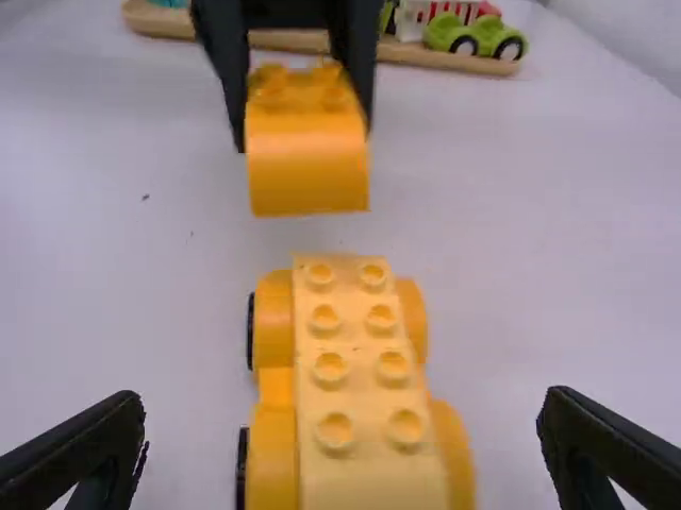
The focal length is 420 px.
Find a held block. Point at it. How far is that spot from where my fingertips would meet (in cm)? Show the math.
Where the fingertips would meet: at (344, 412), depth: about 9.5 cm
Held block: at (306, 159), depth: about 10.7 cm
Ahead = object depth - fingertip depth = 10.7 - 9.5 = 1.2 cm
Right of the fingertips: about -1.0 cm
Down from the fingertips: about -6.0 cm
Distance = sqrt(ahead^2 + right^2 + down^2) = sqrt(1.2^2 + (-1.0)^2 + (-6.0)^2) = 6.2 cm
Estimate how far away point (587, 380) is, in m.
0.16
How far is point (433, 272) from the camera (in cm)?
19.4
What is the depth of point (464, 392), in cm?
15.1
